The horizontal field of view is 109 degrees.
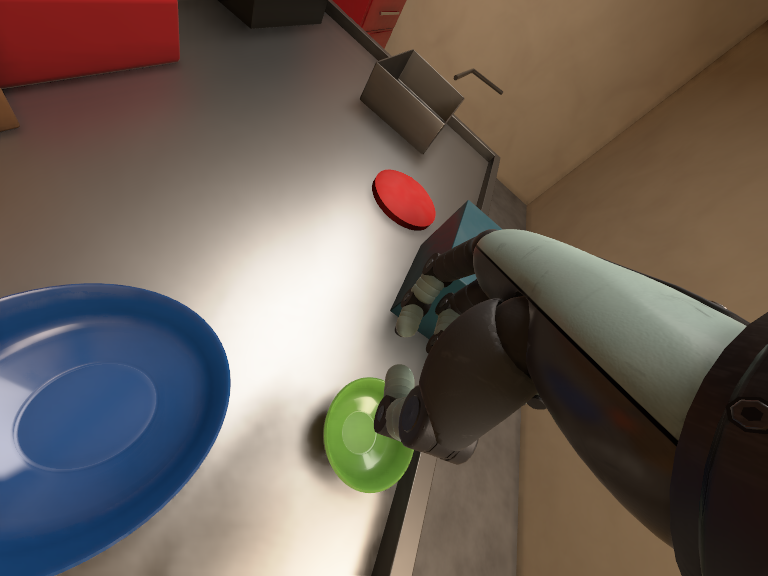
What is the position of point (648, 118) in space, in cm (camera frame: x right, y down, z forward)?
(235.5, -150.9, 245.0)

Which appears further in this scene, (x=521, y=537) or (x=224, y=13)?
(x=521, y=537)

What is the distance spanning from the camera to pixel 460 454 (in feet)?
0.295

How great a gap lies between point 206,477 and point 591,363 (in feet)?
0.996

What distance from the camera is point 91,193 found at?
0.954ft

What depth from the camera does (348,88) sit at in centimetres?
69.0

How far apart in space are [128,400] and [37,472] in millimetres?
57

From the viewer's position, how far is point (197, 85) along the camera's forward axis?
1.436ft

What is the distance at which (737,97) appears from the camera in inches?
70.41

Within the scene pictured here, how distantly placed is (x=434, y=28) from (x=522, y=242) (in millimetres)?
3593

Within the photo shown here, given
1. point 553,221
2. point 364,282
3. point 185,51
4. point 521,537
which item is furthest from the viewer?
point 553,221

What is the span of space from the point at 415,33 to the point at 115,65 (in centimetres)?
331.2

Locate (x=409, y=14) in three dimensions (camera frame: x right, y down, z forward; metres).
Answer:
(0.245, -2.630, 2.646)

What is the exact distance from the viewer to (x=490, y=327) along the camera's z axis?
7.3 centimetres

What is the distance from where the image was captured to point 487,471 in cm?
136.5

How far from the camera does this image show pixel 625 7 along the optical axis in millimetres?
2173

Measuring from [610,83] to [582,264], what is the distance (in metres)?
3.628

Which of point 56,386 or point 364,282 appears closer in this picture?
point 56,386

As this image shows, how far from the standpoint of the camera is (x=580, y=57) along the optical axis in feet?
7.998

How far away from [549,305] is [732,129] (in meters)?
2.803

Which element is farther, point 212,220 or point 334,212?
point 334,212

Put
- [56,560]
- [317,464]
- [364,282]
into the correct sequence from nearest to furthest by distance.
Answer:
[56,560], [317,464], [364,282]

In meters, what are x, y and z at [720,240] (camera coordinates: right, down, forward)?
(1.645, -0.232, 1.345)
